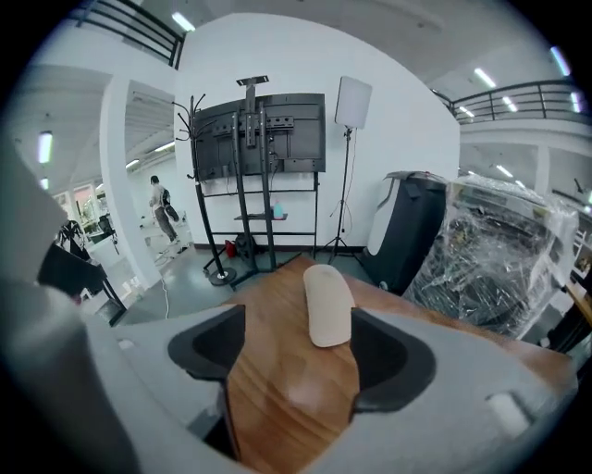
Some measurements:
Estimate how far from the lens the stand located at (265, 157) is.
Around 92.5 cm
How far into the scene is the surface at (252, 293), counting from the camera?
Around 27.8 cm
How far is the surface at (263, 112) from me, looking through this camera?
Around 77.9 cm
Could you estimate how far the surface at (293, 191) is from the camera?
Around 125.3 cm
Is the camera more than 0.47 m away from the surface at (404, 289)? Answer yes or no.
Yes
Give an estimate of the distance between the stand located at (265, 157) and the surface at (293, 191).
Around 41.5 cm
